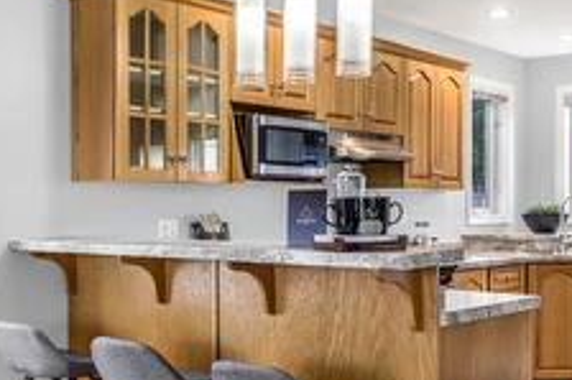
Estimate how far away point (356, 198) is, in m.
2.70
